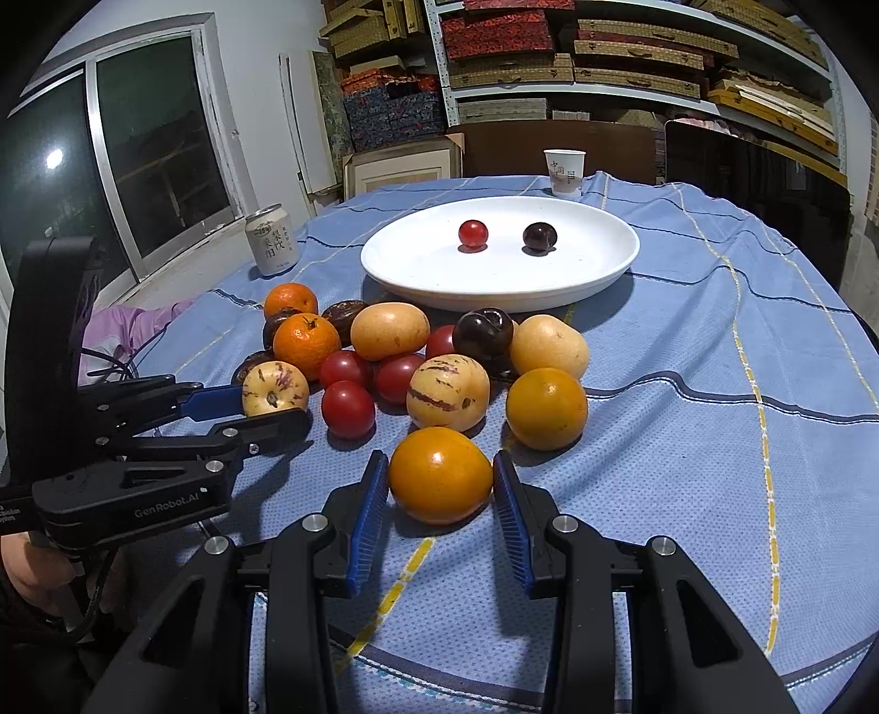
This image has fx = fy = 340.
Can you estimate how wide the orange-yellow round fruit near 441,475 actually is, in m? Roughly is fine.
0.03 metres
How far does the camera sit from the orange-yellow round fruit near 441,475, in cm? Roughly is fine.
11 centimetres
